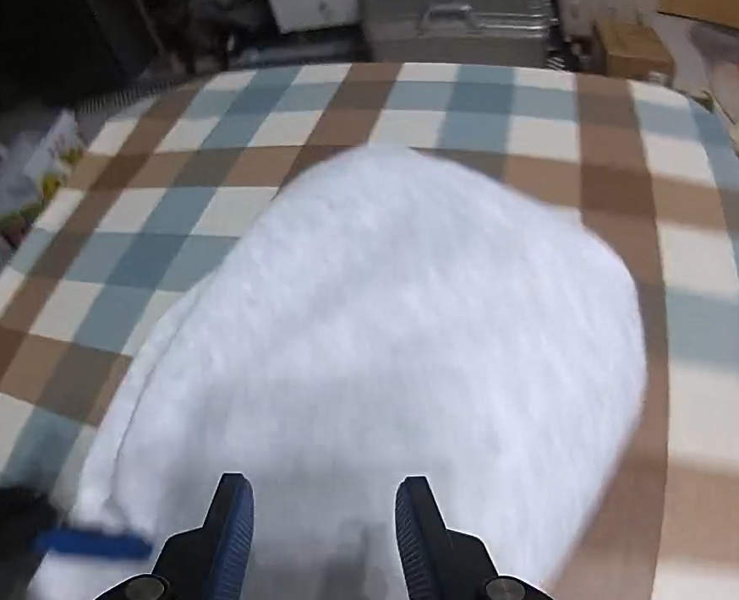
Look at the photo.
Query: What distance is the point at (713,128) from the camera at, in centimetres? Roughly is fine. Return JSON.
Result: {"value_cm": 41}
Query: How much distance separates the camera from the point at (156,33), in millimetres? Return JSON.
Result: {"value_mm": 1613}
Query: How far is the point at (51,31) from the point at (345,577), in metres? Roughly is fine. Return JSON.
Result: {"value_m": 2.08}
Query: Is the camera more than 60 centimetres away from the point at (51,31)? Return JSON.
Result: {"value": true}
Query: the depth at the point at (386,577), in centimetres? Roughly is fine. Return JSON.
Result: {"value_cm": 17}
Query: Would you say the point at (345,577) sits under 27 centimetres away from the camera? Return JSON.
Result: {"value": true}
